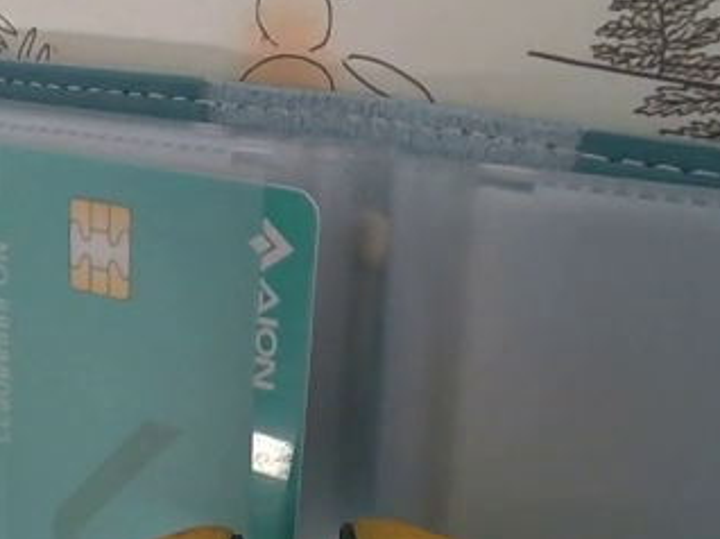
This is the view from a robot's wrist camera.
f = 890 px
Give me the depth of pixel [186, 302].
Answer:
Approx. 99 mm.
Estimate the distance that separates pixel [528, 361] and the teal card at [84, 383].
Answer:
Approx. 53 mm.
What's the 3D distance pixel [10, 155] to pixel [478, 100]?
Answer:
Approx. 56 mm.
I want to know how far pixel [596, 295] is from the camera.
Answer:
Approx. 93 mm.
